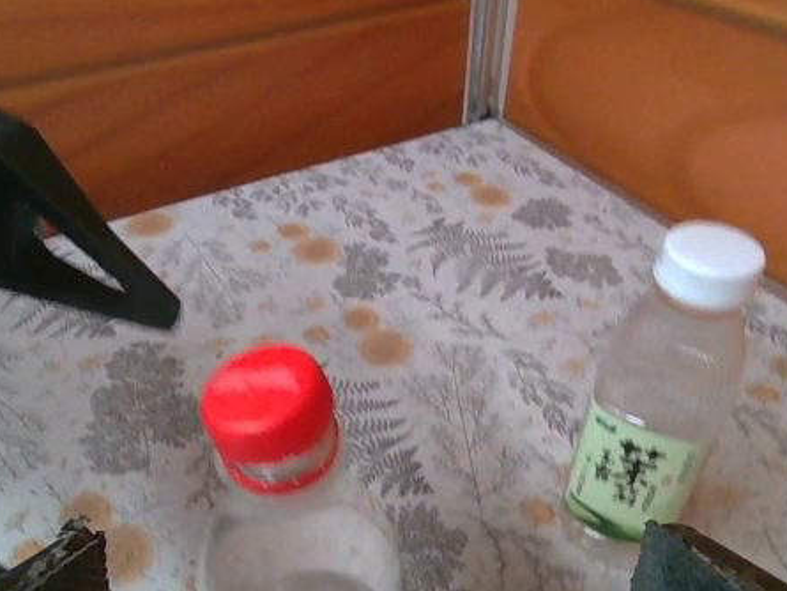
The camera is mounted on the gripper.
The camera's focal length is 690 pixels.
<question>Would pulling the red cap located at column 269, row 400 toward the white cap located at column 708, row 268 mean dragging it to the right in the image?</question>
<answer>yes</answer>
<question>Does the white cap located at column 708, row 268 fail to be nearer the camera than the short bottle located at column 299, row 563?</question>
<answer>yes</answer>
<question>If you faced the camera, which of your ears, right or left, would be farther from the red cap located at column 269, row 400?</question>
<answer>left</answer>
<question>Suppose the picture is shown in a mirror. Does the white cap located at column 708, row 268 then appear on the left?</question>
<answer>yes</answer>
